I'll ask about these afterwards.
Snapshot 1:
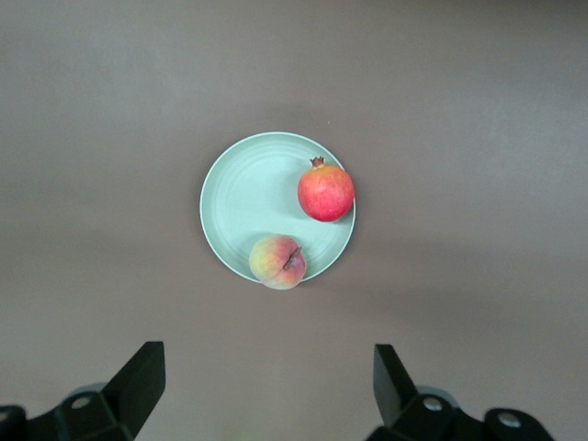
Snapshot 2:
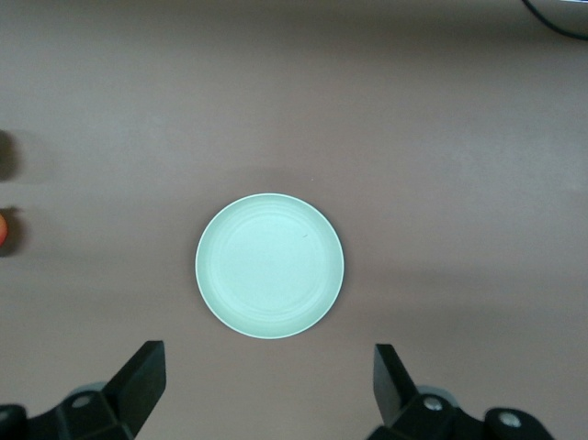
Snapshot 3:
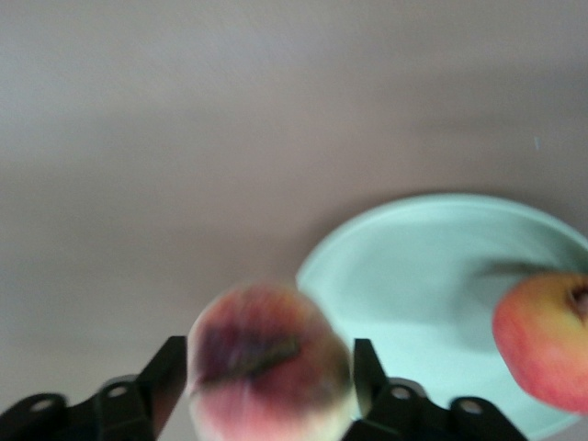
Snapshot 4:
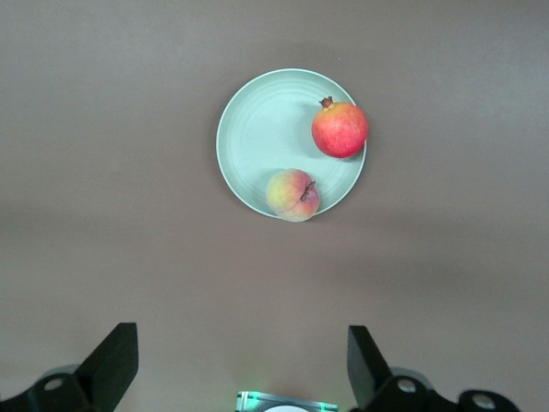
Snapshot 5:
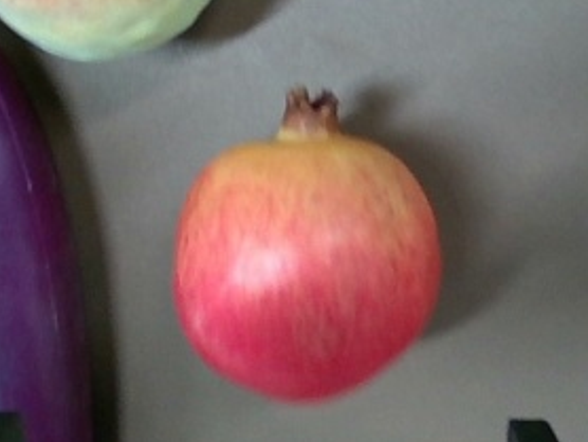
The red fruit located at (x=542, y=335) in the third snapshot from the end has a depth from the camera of 18 cm.
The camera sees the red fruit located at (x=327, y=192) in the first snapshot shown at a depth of 46 cm.
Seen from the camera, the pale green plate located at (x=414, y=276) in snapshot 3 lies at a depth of 26 cm.
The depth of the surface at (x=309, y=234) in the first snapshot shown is 54 cm.
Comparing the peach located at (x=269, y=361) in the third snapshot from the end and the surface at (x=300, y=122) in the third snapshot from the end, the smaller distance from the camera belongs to the peach located at (x=269, y=361) in the third snapshot from the end.
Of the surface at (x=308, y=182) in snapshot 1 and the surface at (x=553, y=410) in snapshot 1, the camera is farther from the surface at (x=553, y=410) in snapshot 1.
